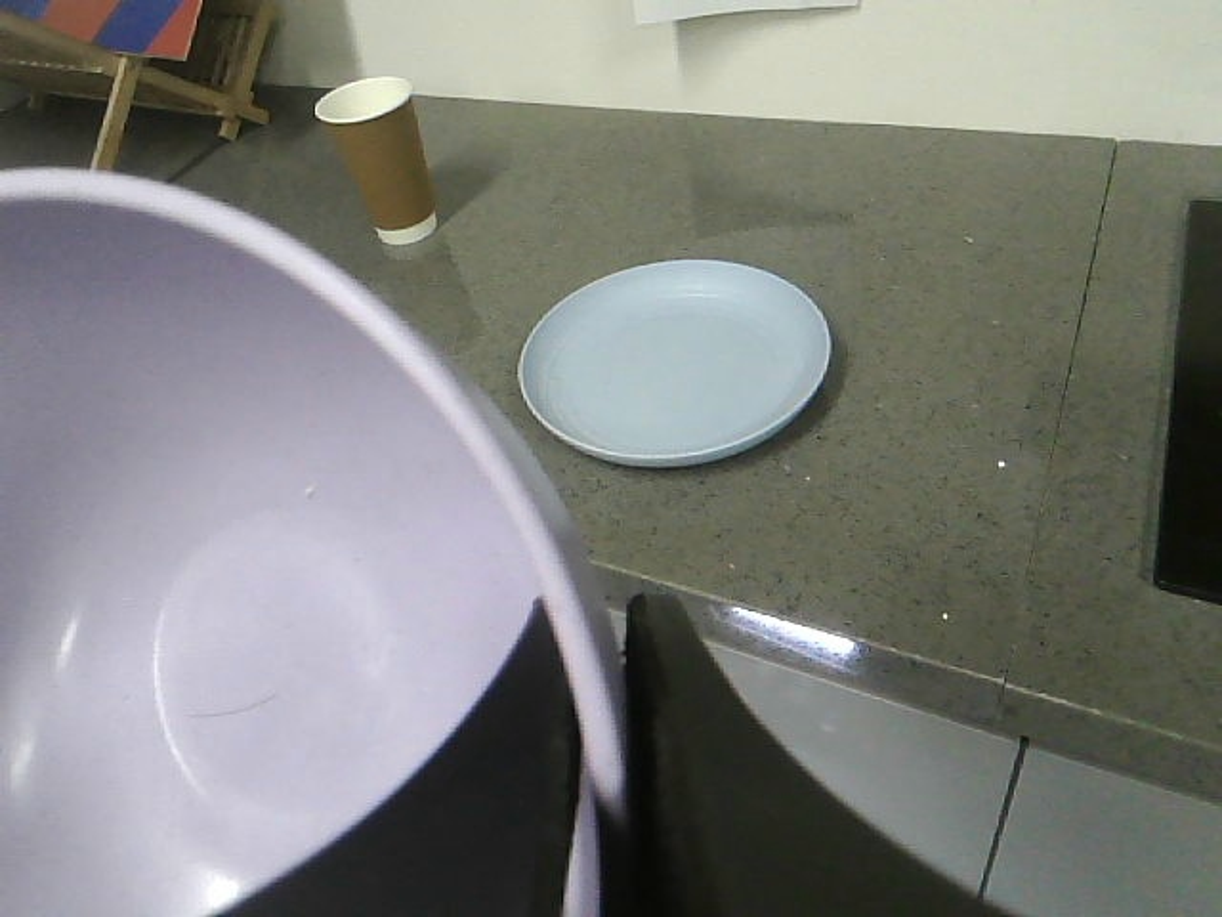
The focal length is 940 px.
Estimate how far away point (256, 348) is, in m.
0.138
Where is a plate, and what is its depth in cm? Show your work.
Location: (673, 363)
Edges: (520, 362), (827, 362)
Size in the image = 827 - 520 = 307 px
Physical size ≈ 22.0 cm
Distance = focal length * physical size / size in the image = 940 * 22.0 / 307 = 67.4 cm
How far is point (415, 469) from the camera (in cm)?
14.1
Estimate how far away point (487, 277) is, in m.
0.842
